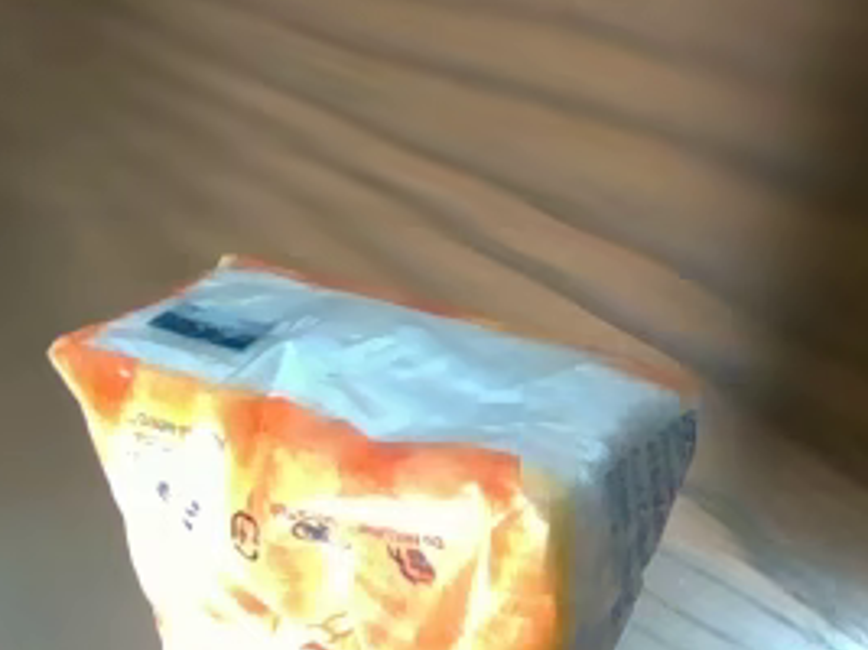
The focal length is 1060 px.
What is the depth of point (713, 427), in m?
0.154
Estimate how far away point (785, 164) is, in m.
0.143
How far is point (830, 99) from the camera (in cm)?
13.7
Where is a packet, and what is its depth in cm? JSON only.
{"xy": [394, 472], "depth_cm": 7.8}
